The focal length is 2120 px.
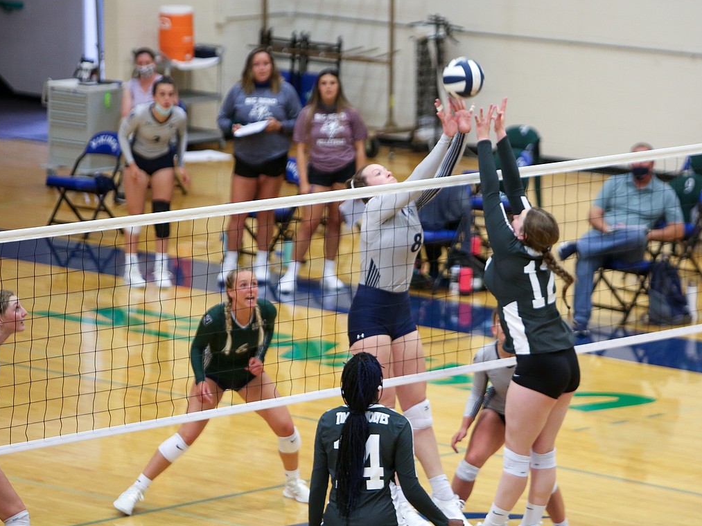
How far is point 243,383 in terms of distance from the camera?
11502mm

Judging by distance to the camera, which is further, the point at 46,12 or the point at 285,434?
the point at 46,12

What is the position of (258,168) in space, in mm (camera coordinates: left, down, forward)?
(845, -868, 19440)

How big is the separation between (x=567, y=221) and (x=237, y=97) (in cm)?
580

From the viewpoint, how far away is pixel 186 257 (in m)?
21.1

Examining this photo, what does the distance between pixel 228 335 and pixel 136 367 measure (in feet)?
15.0

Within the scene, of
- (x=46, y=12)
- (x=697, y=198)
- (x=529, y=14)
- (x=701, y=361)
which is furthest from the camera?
(x=46, y=12)

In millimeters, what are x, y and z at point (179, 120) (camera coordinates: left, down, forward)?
(1561, -1300, 19255)

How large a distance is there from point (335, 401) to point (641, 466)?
2797 mm

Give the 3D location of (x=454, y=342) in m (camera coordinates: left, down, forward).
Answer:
(-0.84, 0.64, 17.17)

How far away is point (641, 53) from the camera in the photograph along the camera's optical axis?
27.5 meters

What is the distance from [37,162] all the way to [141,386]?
14089 millimetres

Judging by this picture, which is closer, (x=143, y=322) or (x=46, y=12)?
(x=143, y=322)

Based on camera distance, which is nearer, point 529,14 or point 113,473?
point 113,473

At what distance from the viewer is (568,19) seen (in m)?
28.4

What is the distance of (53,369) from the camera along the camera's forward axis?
15.6 m

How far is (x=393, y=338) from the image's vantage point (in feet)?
36.3

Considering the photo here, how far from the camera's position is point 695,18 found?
2663 centimetres

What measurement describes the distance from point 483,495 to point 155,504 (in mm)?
1896

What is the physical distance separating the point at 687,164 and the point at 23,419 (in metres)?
9.42

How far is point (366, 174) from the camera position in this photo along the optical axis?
36.8 ft

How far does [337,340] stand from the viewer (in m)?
17.1

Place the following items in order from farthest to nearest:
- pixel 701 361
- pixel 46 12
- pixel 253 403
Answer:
1. pixel 46 12
2. pixel 701 361
3. pixel 253 403
